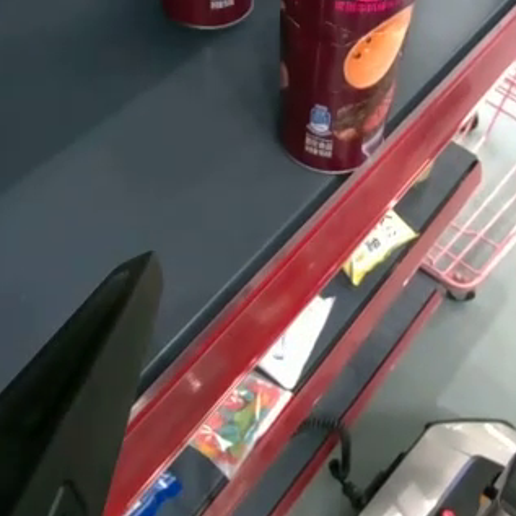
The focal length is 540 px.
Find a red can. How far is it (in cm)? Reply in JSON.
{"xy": [344, 30], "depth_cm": 24.3}
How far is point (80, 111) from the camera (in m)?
0.335
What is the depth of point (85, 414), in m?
0.087
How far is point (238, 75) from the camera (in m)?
0.359
